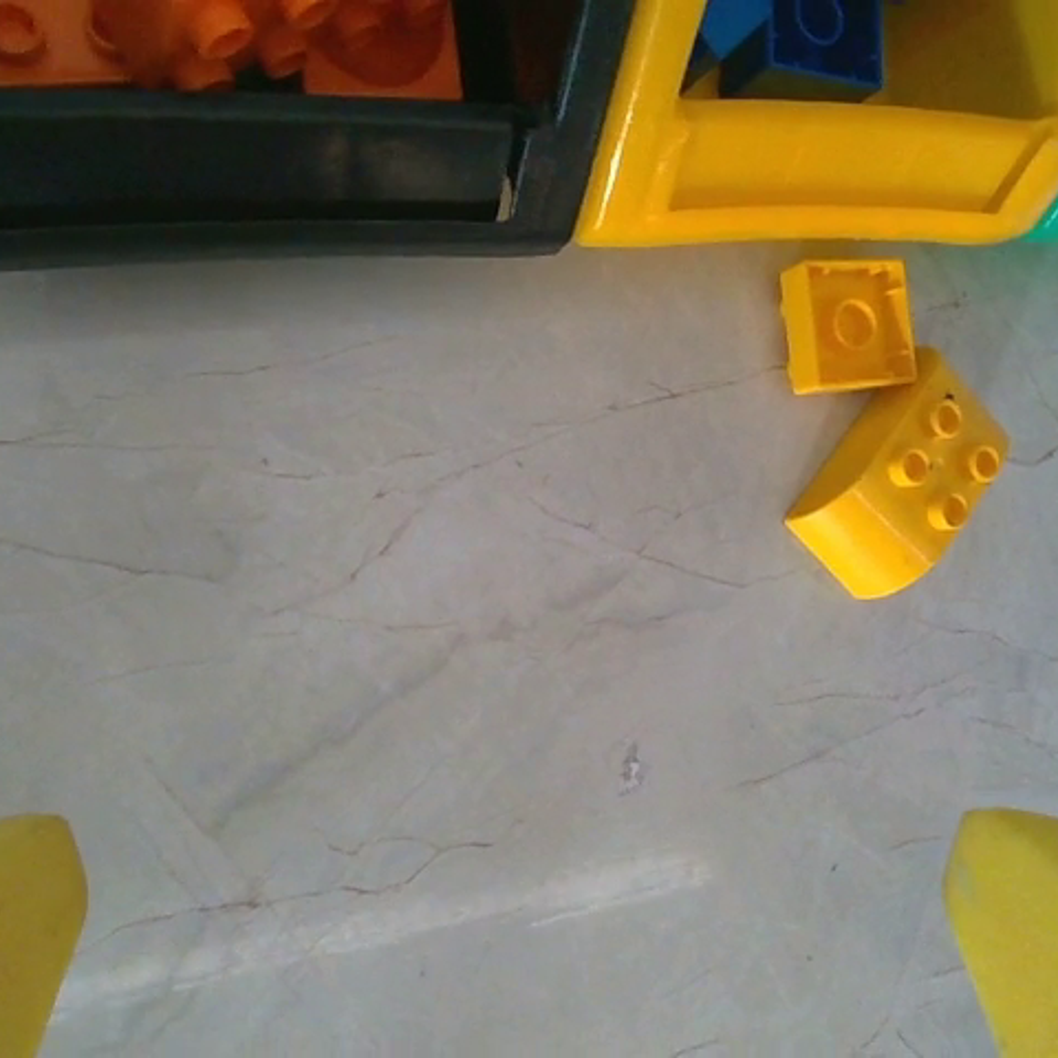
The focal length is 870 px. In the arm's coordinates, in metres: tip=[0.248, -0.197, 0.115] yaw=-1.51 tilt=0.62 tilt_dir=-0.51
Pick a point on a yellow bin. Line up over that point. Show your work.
Yellow bin: at (849, 166)
Going straight down, the gripper lands at: (343, 724)
Offset right in the picture ≈ 0.095 m
Offset up in the picture ≈ 0.116 m
Picture right, in the arm's axes = (cos(yaw), sin(yaw)) = (cos(-1.51), sin(-1.51)) = (0.061, -0.998)
Picture up, in the arm's axes = (-sin(yaw), cos(yaw)) = (0.998, 0.061)
Move = offset right * picture right + offset up * picture up = 0.095 * (0.061, -0.998) + 0.116 * (0.998, 0.061) = (0.122, -0.088) m
Target = tip + move = (0.248, -0.197) + (0.122, -0.088) = (0.370, -0.285) m
Length of the move = sqrt(0.122^2 + (-0.088)^2) = 0.150 m
Lined up before moving (within 0.02 m)? 0.150 >= 0.02, so no
